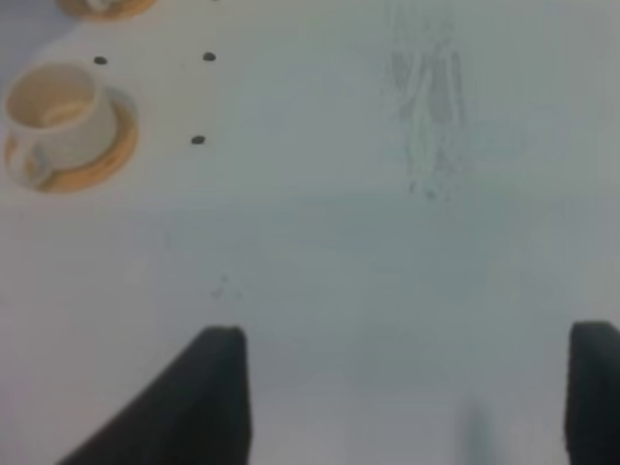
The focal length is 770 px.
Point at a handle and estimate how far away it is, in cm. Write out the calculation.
Location: (28, 151)
Edge pixels: (17, 147), (38, 185)
Size in pixels = √((38 − 17)² + (185 − 147)²) = 43 px
Actual size ≈ 2.4 cm
Distance = focal length × actual size / size in pixels = 770 × 2.4 / 43 = 43.0 cm
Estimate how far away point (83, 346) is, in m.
0.108
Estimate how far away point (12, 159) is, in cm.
41.7
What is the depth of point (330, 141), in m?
0.461
